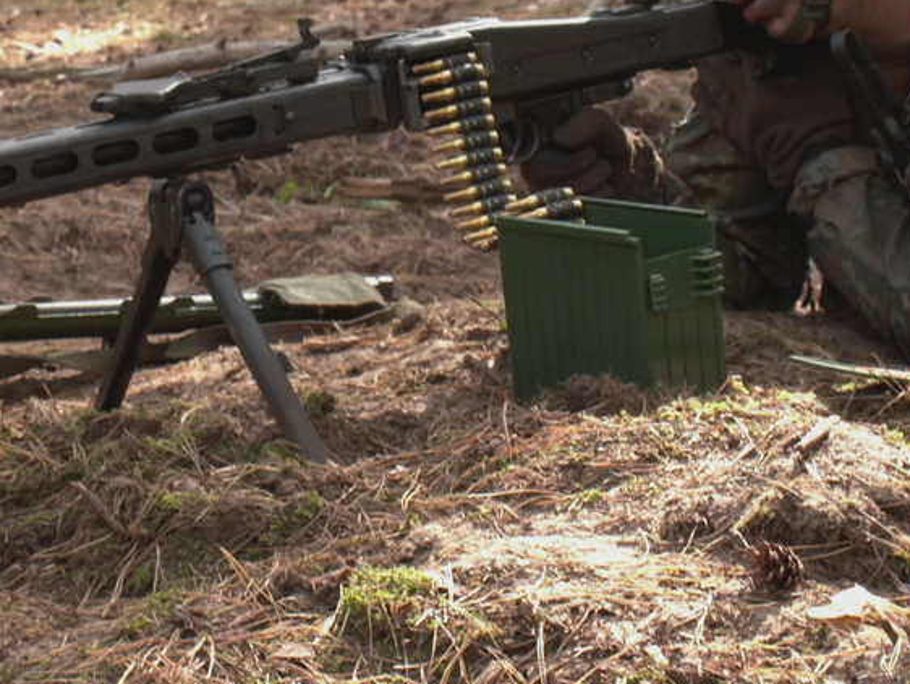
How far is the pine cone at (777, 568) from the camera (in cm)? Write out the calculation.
Endpoints: (745, 566), (803, 566)
Actual size ≈ 10.7 cm
Size in pixels = 803 − 745 = 58 px
Focal length ≈ 1560 px
Distance = focal length × actual size ÷ size in pixels = 1560 × 10.7 ÷ 58 = 287.8 cm
